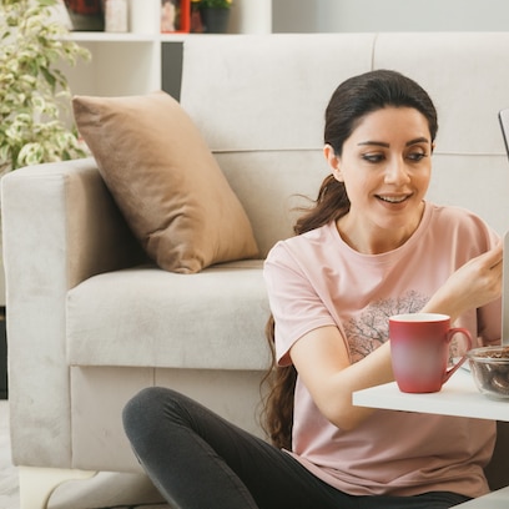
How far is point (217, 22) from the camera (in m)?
6.641
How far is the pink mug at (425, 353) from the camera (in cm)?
286.2
